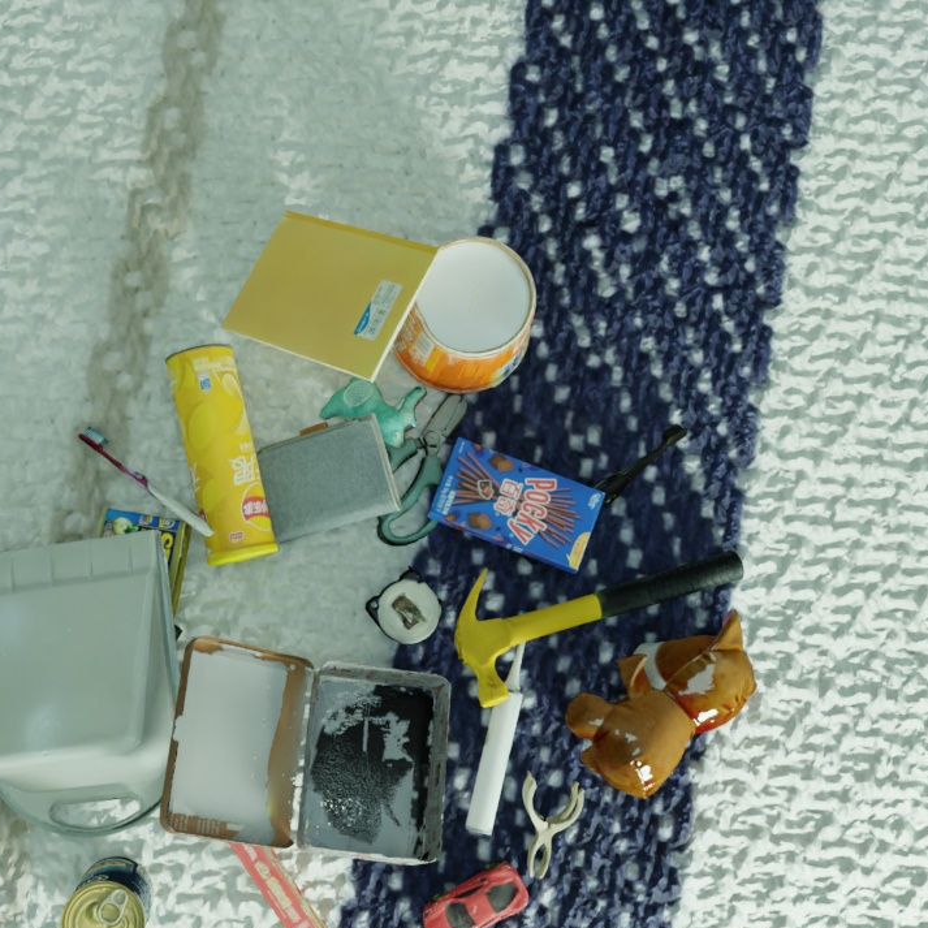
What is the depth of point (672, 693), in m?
1.091
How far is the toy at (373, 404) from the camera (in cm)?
121.0
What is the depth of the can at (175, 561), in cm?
117.7
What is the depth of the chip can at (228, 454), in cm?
118.4
